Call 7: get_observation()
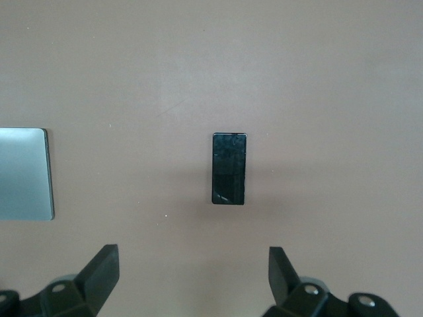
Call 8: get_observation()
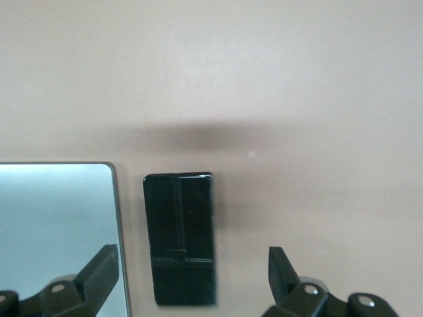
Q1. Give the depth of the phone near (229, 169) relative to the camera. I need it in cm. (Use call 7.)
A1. The phone near (229, 169) sits 55.7 cm from the camera.

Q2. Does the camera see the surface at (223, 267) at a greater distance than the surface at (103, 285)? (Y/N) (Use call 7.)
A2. Y

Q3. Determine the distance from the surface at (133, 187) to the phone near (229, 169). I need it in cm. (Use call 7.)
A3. The actual distance between the surface at (133, 187) and the phone near (229, 169) is close to 21.9 cm.

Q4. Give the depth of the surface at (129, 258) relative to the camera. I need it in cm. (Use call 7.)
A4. Along the camera's viewing axis, the surface at (129, 258) is 59.9 cm out.

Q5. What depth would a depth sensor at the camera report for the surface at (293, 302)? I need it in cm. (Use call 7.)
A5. The depth at the surface at (293, 302) is 9.8 cm.

